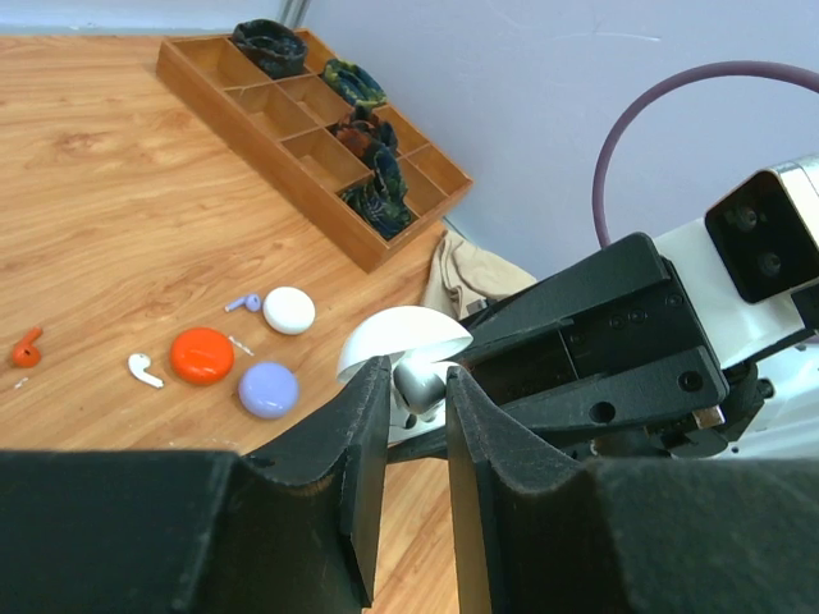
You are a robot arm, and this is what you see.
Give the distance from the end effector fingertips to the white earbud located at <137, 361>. 31.6 centimeters
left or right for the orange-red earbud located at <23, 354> Left
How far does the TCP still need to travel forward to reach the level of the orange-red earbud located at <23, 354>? 10.8 centimeters
